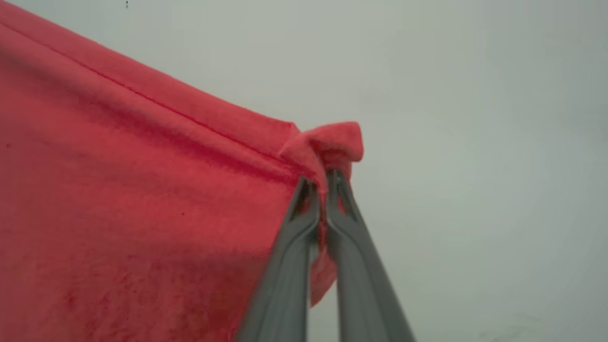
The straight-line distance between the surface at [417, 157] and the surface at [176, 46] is 36 cm.
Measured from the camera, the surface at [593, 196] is 35 cm away.
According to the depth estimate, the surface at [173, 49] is 39 cm from the camera.
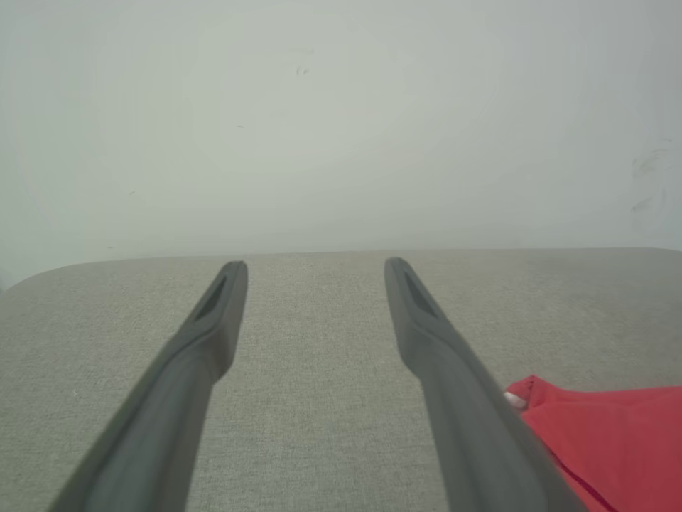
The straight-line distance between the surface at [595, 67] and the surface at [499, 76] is 19 cm.
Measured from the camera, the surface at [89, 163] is 60 cm away.
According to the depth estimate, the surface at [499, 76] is 60 cm from the camera.
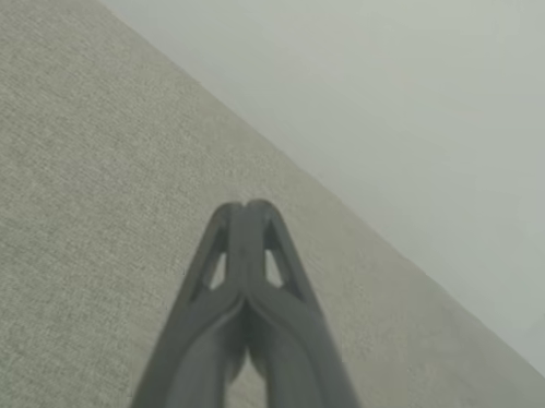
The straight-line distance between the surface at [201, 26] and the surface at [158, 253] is 42 cm.
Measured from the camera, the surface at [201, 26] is 62 cm away.
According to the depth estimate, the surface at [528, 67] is 63 cm from the camera.
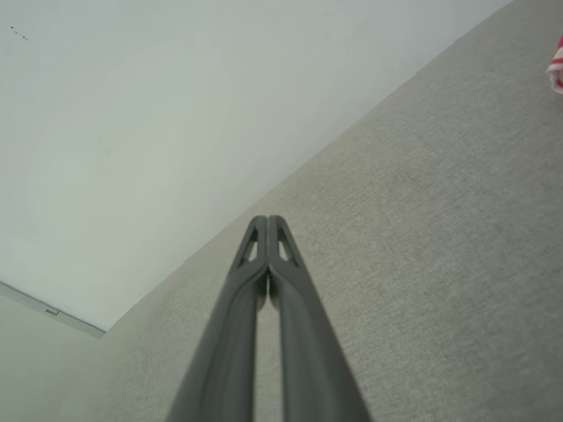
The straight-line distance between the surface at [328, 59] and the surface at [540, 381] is 55 cm.
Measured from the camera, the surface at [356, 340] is 20 cm away.
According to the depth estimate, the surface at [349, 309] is 22 cm from the camera.
